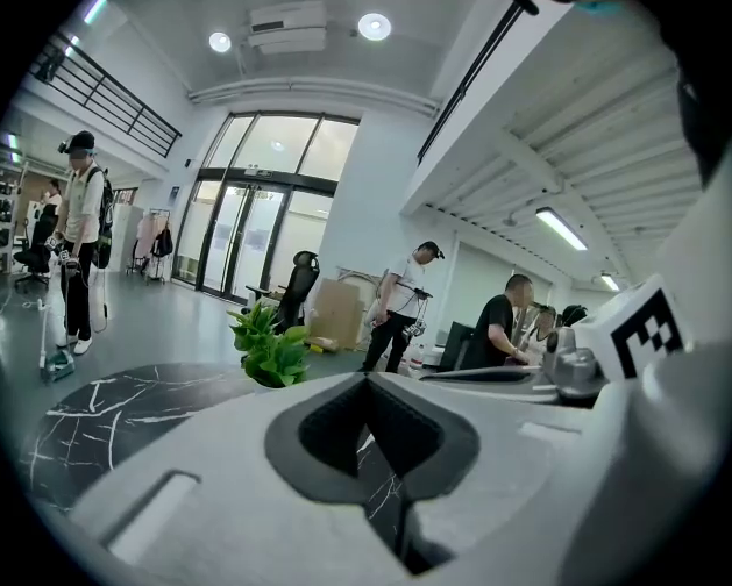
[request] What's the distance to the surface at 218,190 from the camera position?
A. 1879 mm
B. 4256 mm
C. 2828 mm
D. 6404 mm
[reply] C.
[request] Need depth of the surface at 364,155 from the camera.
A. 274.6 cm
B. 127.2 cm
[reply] A.
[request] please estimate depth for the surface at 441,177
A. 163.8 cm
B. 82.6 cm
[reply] A.
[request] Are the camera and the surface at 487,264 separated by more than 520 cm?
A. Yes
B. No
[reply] B.
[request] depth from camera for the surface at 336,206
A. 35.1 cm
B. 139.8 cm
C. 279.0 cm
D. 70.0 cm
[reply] C.
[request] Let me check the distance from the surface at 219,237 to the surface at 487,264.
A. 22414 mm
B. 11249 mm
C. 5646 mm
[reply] C.
